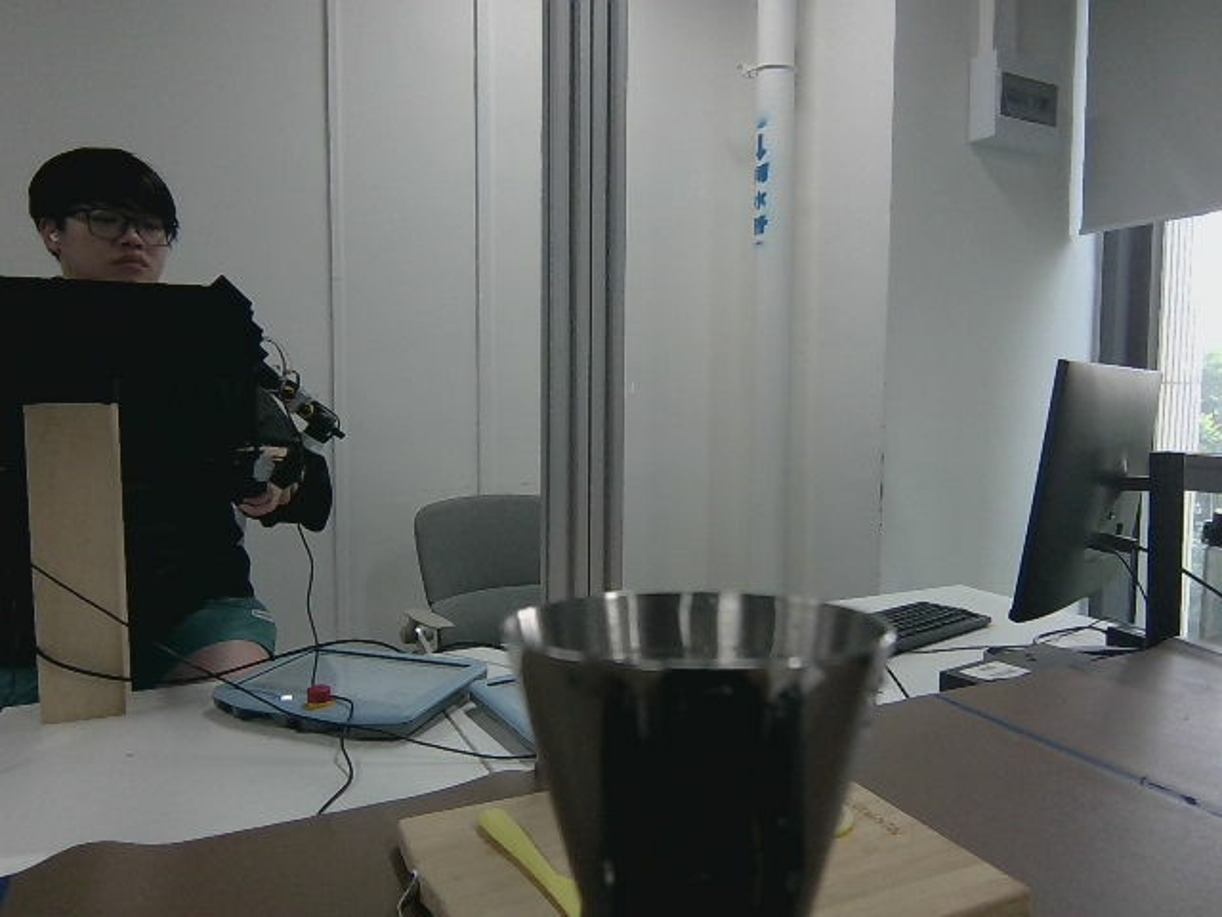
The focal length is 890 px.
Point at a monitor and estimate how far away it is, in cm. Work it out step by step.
Pixel: (1093, 472)
Opposite edges: (1069, 605), (1114, 366)
Apparent size = sqrt((1114 - 1069)**2 + (605 - 366)**2) = 243 px
Physical size ~ 31.7 cm
Depth = focal length * physical size / apparent size = 890 * 31.7 / 243 = 116.1 cm
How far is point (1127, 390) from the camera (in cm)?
120.1
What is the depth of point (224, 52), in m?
2.306
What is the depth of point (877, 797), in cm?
64.7
